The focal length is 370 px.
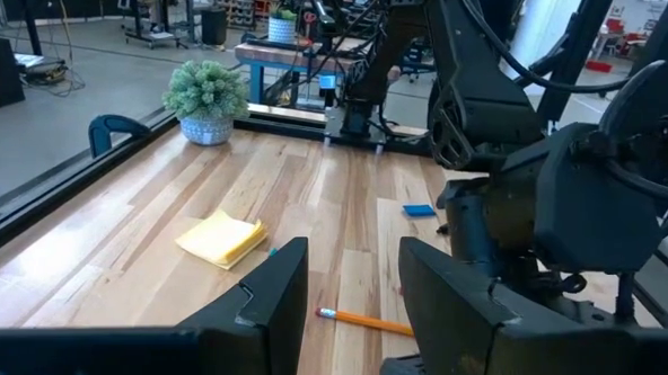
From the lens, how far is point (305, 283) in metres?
0.094

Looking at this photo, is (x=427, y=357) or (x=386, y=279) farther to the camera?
(x=386, y=279)

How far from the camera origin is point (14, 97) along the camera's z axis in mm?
2717

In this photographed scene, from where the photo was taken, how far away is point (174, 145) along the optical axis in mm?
651

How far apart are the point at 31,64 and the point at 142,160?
362.1 cm

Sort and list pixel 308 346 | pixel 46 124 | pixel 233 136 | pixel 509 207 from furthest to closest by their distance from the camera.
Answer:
pixel 46 124 > pixel 233 136 > pixel 308 346 > pixel 509 207

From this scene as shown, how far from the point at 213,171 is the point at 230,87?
158 millimetres

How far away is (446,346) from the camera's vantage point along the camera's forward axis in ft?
0.253

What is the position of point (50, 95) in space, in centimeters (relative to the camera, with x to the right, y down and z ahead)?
(-239.3, -78.0, 301.4)

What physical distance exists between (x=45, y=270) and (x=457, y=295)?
433mm

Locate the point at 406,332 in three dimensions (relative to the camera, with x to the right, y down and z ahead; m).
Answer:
(0.071, 0.142, 0.355)

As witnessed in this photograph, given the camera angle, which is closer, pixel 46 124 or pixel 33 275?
pixel 33 275

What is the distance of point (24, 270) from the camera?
35.6 centimetres

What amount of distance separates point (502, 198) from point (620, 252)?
0.067 meters

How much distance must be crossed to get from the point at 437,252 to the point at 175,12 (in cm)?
581.3

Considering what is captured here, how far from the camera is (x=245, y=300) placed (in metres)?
0.066

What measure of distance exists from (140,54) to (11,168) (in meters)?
2.997

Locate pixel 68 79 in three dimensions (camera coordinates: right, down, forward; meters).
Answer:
(-2.518, -1.026, 3.394)

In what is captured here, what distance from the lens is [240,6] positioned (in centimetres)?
470.0

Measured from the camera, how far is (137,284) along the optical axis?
0.364 meters

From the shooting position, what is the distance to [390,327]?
0.357 m

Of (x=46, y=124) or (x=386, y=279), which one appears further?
(x=46, y=124)

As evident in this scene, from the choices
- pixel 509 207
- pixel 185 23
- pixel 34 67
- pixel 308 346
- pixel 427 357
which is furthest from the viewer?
pixel 185 23
